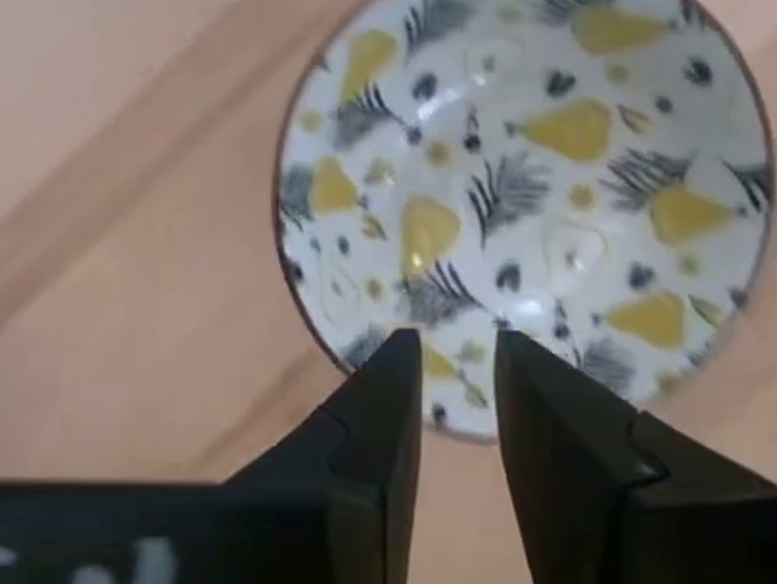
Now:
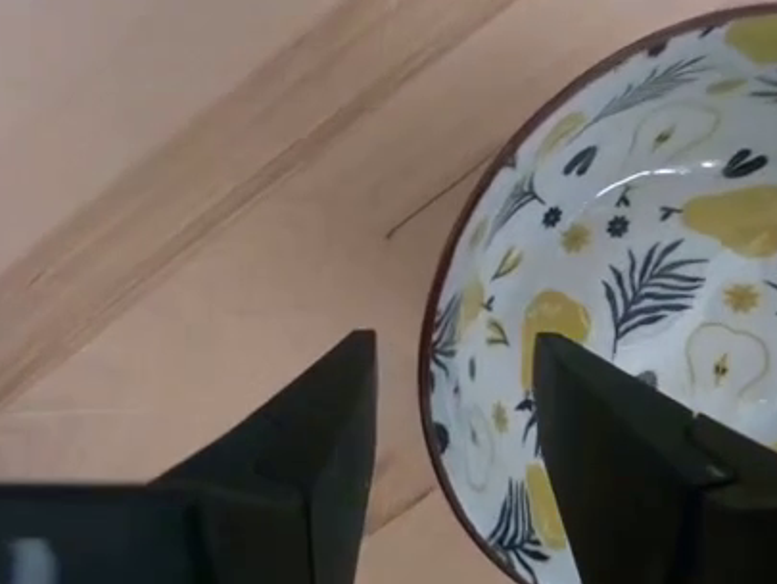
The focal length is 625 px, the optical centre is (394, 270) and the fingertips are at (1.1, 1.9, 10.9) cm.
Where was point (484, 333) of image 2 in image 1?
[359, 224]
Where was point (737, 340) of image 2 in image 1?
[582, 234]
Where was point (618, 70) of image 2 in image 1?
out of view
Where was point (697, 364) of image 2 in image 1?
[552, 256]
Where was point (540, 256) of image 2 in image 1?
[409, 169]
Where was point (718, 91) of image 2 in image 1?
[510, 21]
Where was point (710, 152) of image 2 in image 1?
[531, 76]
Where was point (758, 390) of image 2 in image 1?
[599, 271]
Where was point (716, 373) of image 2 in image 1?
[568, 262]
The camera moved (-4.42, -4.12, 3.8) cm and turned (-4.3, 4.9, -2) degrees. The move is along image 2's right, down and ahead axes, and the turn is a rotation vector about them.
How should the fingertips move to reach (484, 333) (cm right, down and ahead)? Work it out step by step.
Match in image 1: (359, 224)
Lens distortion: small
Corrected for the turn = (359, 224) rotated by (4.3, -4.9, 2) degrees = (307, 174)
Shift in x = 307 - 484 = -177 px
Pixels from centre = 307 - 394 = -87 px
Depth = (focal length * move right - pixels from centre * move ahead) / shift = (625 * (-4.42) - (-87) * 3.8) / (-177) = (-2762.5 - (-330.6)) / (-177) = -2431.9 / (-177) = 13.7 cm
Right of the camera = (x - centre x) * depth / focal length = (484 - 394) * 13.7 / 625 = 2.0 cm
Down from the camera = (y - centre y) * depth / focal length = (333 - 270) * 13.7 / 625 = 1.4 cm
Offset = (right, down, depth) - fingertips = (2.0, 1.4, 13.7) - (1.1, 1.9, 10.9) = (0.9, -0.5, 2.8) cm
Between the fingers? no
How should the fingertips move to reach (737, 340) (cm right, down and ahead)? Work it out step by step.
Match in image 1: (582, 234)
Lens distortion: small
Corrected for the turn = (582, 234) rotated by (4.3, -4.9, 2) degrees = (528, 194)
Shift in x = 528 - 737 = -209 px
Pixels from centre = 528 - 394 = 134 px
Depth = (focal length * move right - pixels from centre * move ahead) / shift = (625 * (-4.42) - 134 * 3.8) / (-209) = (-2762.5 - 509.2) / (-209) = -3271.7 / (-209) = 15.7 cm
Right of the camera = (x - centre x) * depth / focal length = (737 - 394) * 15.7 / 625 = 8.6 cm
Down from the camera = (y - centre y) * depth / focal length = (340 - 270) * 15.7 / 625 = 1.8 cm
Offset = (right, down, depth) - fingertips = (8.6, 1.8, 15.7) - (1.1, 1.9, 10.9) = (7.5, -0.1, 4.8) cm
Between the fingers? no
